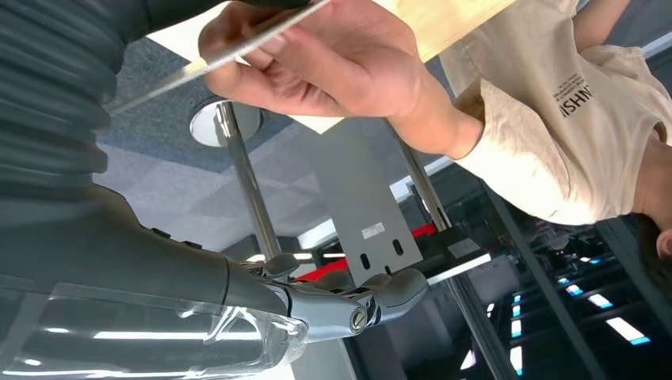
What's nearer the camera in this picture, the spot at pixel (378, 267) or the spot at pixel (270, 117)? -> spot at pixel (378, 267)
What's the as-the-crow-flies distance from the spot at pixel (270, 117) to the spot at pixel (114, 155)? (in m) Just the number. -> 0.72
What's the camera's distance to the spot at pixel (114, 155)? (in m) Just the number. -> 1.52
